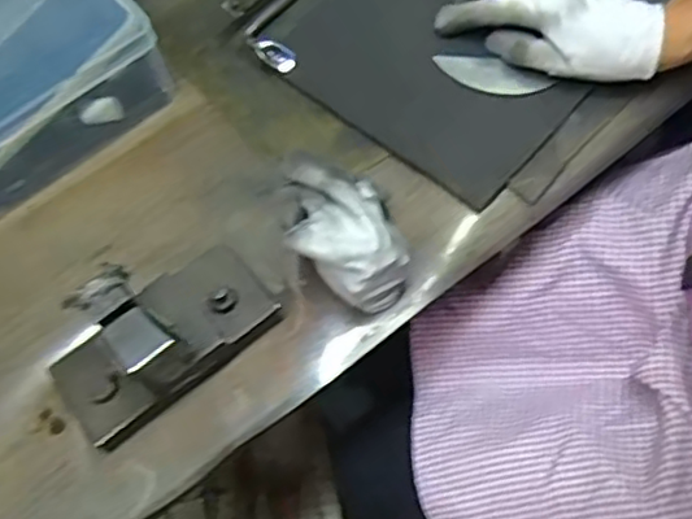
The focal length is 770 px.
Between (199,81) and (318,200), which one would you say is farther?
(199,81)

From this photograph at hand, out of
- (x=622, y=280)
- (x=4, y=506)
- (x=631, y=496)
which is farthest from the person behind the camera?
(x=622, y=280)

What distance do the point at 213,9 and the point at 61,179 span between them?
187 millimetres

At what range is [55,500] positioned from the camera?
444mm

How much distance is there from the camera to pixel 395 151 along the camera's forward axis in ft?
1.775

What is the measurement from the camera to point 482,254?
1.673ft

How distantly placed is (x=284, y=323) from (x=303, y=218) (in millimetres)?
76

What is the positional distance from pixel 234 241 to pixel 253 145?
7.8 cm

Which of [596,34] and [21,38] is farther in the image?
[21,38]

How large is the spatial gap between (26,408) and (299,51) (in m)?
0.314

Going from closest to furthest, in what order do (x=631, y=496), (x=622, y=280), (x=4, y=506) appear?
(x=4, y=506)
(x=631, y=496)
(x=622, y=280)

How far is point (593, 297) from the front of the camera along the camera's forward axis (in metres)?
0.572

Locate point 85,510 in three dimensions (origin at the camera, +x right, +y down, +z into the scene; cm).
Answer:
(-14.7, 14.1, 43.9)

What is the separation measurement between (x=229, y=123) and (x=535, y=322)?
27.5 cm

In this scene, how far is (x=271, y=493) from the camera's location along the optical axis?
831mm

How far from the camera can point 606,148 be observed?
0.533m

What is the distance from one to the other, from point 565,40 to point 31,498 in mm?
438

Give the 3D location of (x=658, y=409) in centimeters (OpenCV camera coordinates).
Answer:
(21.2, 10.1, 52.6)

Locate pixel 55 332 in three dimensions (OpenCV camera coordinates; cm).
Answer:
(-18.8, 4.7, 49.9)

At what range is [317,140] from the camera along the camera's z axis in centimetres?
54.7

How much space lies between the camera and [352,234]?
1.453 feet

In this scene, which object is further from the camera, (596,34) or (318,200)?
(596,34)

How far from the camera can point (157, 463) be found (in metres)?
0.448
